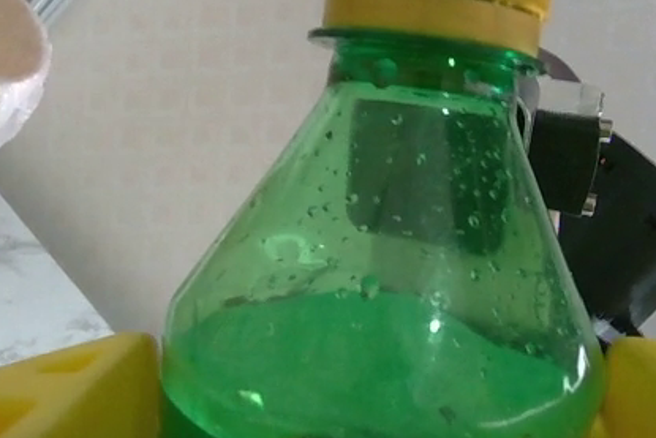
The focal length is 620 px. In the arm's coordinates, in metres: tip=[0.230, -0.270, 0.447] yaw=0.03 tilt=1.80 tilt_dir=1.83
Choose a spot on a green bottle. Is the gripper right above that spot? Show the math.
Green bottle: pixel (378, 320)
Spot straight below the gripper: (381, 367)
Error right in the image ≈ -0.009 m
Error up in the image ≈ -0.011 m (measured in the arm's xy plane; from this camera angle, the point appears above the landing spot)
Image right, in the arm's axes = (cos(yaw), sin(yaw)) = (cos(0.03), sin(0.03)) = (1.000, 0.030)
Image up, in the arm's axes = (-sin(yaw), cos(yaw)) = (-0.030, 1.000)
Move = error right · image right + error up · image up = -0.009 · (1.000, 0.030) + (-0.011) · (-0.030, 1.000) = (-0.009, -0.011) m
Goal = tip + move = (0.230, -0.270) + (-0.009, -0.011) = (0.221, -0.281) m
Distance to move = √((-0.009)² + (-0.011)²) = 0.014 m
Lined up (within 0.02 m)? 0.014 < 0.02, so yes
